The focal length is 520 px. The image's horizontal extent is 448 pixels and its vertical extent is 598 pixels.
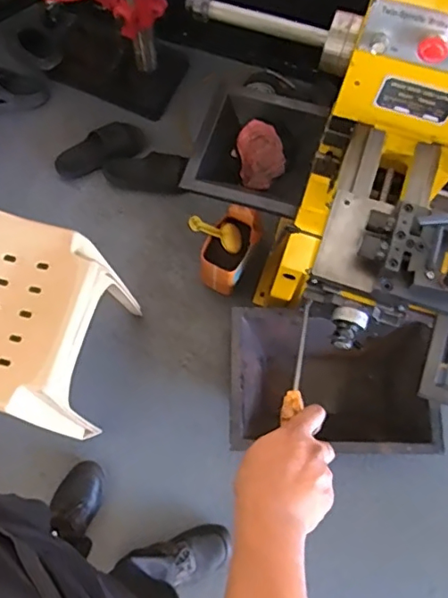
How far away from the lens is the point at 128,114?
4.956 feet

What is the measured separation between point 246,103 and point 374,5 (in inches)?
21.38

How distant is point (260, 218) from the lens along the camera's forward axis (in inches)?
50.60

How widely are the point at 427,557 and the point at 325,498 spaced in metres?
1.002

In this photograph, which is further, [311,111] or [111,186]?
[111,186]

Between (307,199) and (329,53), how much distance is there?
33.4 cm

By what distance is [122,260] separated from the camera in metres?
1.459

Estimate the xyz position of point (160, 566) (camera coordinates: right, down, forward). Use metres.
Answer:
(-0.131, 0.550, 1.059)

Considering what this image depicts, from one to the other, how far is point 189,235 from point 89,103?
0.498m

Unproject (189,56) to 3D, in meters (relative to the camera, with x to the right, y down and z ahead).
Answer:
(-0.107, -0.743, 1.629)

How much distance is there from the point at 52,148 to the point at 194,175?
22.81 inches

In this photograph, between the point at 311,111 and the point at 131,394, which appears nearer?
the point at 311,111

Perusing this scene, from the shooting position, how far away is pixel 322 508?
0.474m

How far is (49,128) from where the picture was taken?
1.520 metres

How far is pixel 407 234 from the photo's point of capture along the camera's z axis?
754mm

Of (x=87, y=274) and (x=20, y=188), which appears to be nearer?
(x=87, y=274)

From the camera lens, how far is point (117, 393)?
4.558 ft

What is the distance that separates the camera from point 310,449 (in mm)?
495

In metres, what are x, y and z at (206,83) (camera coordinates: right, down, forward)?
(-0.051, -0.618, 1.523)

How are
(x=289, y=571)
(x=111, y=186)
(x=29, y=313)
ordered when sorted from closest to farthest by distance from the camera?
(x=289, y=571) → (x=29, y=313) → (x=111, y=186)

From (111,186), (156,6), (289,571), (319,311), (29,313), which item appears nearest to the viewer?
(289,571)

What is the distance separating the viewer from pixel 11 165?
147.9 cm

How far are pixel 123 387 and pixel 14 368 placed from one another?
1.603 feet
